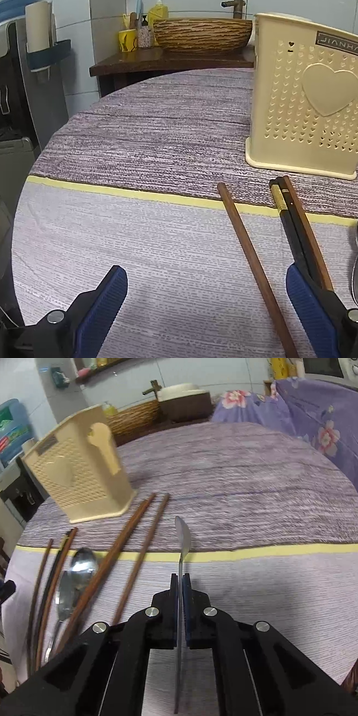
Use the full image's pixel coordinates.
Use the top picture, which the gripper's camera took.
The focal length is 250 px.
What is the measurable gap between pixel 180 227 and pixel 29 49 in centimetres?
78.1

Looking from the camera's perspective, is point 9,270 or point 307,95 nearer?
point 307,95

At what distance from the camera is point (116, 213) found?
0.678 feet

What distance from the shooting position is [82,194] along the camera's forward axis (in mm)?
229

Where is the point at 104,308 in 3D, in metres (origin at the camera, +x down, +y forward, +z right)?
(0.048, 0.081, -0.030)

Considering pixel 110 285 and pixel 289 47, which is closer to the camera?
pixel 110 285

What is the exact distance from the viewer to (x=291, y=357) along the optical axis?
10.2cm

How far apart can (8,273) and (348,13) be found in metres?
2.142

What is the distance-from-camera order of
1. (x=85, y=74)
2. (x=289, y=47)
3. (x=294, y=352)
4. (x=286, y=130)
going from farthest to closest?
(x=85, y=74)
(x=286, y=130)
(x=289, y=47)
(x=294, y=352)

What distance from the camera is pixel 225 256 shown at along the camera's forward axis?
0.166 meters

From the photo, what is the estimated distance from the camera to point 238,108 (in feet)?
1.228

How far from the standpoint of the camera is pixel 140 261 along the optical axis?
168mm

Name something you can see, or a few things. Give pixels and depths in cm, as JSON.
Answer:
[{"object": "chopsticks", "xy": [258, 263], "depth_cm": 15.6}]

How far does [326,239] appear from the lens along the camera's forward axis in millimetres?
170

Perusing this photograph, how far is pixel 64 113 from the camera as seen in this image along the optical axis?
0.948 meters

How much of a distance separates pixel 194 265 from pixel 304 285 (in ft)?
0.304

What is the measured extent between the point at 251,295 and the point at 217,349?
0.043m

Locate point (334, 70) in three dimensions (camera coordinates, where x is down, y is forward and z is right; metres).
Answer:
(-0.097, 0.164, 0.128)
